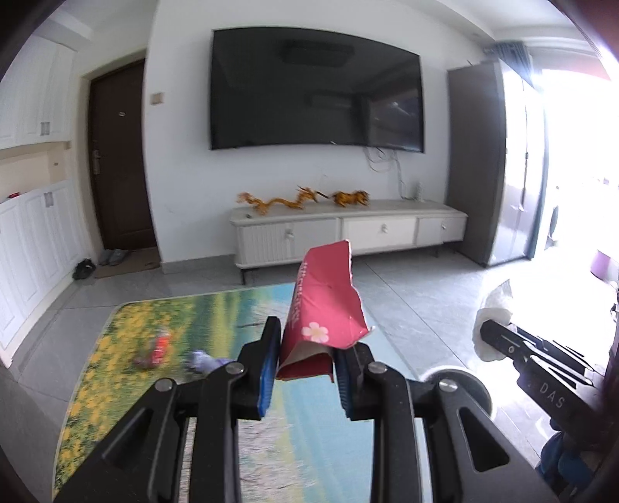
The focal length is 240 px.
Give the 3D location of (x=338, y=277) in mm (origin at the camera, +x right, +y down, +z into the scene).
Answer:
(17, 8, 125)

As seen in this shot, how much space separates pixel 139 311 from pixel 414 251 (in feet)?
6.37

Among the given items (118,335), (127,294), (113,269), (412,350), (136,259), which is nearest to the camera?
(118,335)

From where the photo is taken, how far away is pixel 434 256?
1769mm

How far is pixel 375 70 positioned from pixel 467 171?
3.654 ft

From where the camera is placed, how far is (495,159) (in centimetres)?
125.1

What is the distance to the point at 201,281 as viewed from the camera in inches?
57.71

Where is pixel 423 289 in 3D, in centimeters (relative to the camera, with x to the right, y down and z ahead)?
(73.2, 18.0, 134.7)

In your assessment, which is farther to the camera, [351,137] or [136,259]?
[136,259]

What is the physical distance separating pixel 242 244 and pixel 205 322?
3.042 ft

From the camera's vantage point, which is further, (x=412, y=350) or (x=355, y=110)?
(x=355, y=110)

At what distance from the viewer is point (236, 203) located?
1482mm

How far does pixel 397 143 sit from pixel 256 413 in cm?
186.0

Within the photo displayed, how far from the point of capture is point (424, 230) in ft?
5.28

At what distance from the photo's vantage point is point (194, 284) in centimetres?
142.9

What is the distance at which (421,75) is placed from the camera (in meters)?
1.29

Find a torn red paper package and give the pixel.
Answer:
(325, 310)

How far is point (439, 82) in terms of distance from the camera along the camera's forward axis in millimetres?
1406
